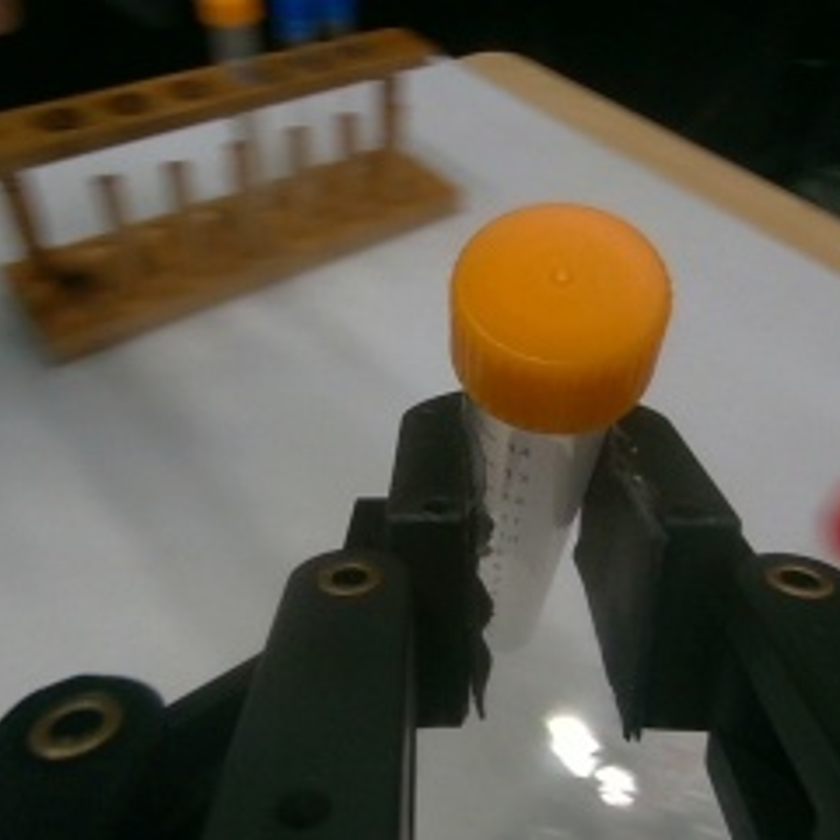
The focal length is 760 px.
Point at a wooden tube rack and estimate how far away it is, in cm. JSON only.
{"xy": [103, 288], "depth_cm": 35.7}
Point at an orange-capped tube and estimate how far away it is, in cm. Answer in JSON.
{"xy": [561, 285], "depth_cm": 5.6}
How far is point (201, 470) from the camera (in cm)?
30.6
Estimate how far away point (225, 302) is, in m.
0.38
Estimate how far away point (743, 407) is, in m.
0.36
